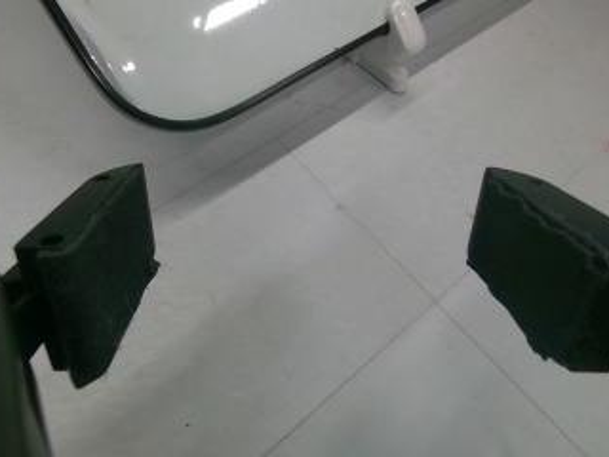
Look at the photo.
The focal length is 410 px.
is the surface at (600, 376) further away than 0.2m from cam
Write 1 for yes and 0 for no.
0
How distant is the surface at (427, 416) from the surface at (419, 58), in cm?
16.7cm
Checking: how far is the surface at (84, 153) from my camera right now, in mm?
169mm
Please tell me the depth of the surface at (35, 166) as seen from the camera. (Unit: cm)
16.4cm
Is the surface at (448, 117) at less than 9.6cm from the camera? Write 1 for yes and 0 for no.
0
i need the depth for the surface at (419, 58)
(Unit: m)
0.211m
